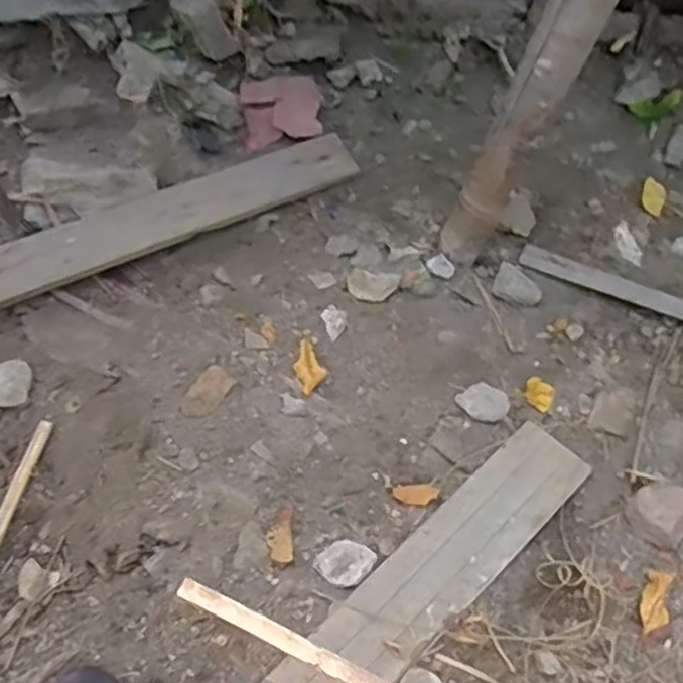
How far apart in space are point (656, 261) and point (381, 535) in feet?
2.051

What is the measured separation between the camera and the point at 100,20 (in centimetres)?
117.4

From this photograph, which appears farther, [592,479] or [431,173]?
[431,173]

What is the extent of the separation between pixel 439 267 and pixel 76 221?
21.01 inches

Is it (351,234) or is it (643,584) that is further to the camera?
(351,234)

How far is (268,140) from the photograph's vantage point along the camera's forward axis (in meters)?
1.190

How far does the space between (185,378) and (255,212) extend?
0.984 ft

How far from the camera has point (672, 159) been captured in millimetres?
1220

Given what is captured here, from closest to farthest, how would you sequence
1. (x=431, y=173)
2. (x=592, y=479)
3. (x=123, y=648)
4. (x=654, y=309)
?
1. (x=123, y=648)
2. (x=592, y=479)
3. (x=654, y=309)
4. (x=431, y=173)

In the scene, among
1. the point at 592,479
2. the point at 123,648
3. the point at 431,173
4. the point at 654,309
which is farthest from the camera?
the point at 431,173

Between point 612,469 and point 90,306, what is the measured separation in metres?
0.757

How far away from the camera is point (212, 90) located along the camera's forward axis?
1.198 meters

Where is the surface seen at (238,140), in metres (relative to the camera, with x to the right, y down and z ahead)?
(-0.166, -0.314, 1.179)

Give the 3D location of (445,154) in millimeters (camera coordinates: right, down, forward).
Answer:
(169, -295, 1193)

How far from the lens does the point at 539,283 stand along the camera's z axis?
3.511 feet

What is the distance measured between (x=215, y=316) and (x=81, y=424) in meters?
0.238

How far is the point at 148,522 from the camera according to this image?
2.795 ft

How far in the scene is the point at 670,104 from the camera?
4.056 ft

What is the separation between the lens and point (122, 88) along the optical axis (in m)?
1.181

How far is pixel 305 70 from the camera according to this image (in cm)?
123.4

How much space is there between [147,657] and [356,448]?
1.204ft

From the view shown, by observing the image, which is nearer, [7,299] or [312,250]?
[7,299]

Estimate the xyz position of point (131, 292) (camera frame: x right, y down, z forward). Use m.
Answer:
(-0.303, -0.066, 1.030)
